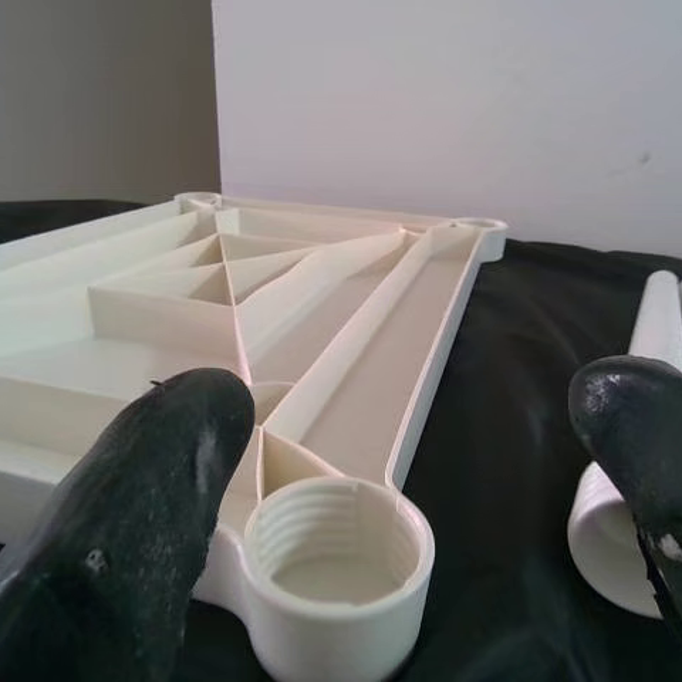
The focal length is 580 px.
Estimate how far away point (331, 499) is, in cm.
14.6
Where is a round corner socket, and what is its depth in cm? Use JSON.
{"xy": [338, 550], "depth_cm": 15.0}
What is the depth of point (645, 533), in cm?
7.9
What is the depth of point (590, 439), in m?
0.094
